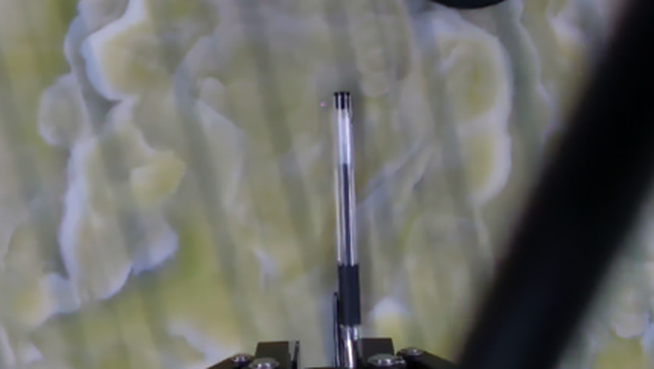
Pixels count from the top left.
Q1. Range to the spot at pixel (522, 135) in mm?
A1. Estimated at 339 mm.

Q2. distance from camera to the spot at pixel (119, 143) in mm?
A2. About 326 mm.

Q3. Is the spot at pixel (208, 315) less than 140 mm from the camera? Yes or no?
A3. No.

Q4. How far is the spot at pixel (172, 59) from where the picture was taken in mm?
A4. I'd say 324 mm.

